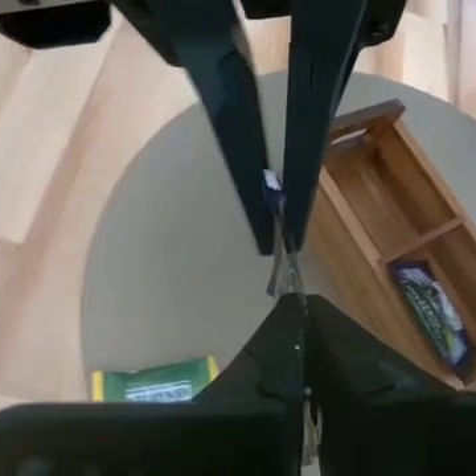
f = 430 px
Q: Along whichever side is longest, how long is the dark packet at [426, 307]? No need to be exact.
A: About 6 centimetres
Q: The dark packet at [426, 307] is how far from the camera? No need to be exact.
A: About 22 centimetres
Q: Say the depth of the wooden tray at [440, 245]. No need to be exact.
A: About 26 centimetres
